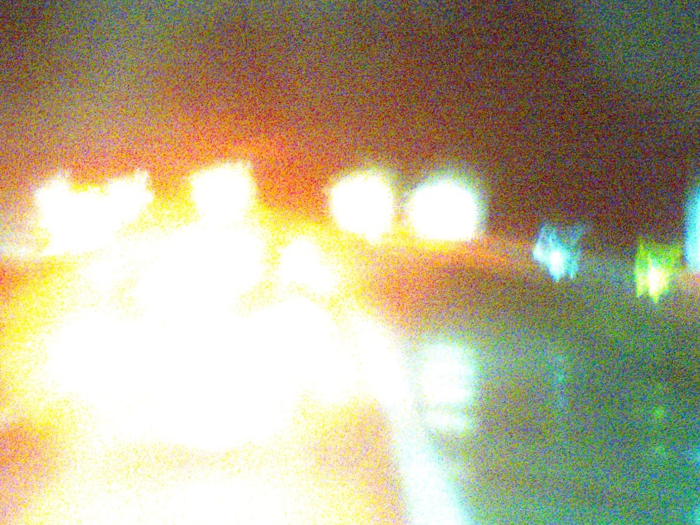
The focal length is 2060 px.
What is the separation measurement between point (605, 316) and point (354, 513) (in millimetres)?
20697

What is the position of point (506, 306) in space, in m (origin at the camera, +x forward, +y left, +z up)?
(62.50, -4.74, -1.31)

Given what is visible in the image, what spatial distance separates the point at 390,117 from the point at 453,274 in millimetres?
10853

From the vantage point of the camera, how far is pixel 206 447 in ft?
46.8

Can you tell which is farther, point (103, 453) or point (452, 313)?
point (452, 313)

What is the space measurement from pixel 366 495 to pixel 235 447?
4.01ft

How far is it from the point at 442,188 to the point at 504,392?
21.2ft

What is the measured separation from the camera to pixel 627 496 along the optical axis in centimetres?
1344

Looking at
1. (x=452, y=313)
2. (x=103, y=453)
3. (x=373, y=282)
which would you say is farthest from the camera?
(x=373, y=282)

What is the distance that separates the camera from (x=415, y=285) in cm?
6272

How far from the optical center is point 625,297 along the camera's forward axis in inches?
1301

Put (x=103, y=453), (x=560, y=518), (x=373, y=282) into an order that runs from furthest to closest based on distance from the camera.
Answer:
(x=373, y=282), (x=103, y=453), (x=560, y=518)

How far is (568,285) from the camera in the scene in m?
43.3

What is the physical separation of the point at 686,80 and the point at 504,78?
120 ft

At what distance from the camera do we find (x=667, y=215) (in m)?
32.8

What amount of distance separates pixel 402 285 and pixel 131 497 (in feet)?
160

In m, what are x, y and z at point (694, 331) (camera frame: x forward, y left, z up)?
(32.67, -5.45, -1.09)

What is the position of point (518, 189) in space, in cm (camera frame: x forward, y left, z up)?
(6259, -511, 221)

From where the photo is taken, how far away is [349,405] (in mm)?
14408

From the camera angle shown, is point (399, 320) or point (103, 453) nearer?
point (103, 453)

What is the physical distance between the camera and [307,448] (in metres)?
14.4

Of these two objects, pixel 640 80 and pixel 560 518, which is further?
pixel 640 80

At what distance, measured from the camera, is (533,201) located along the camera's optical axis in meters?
62.6
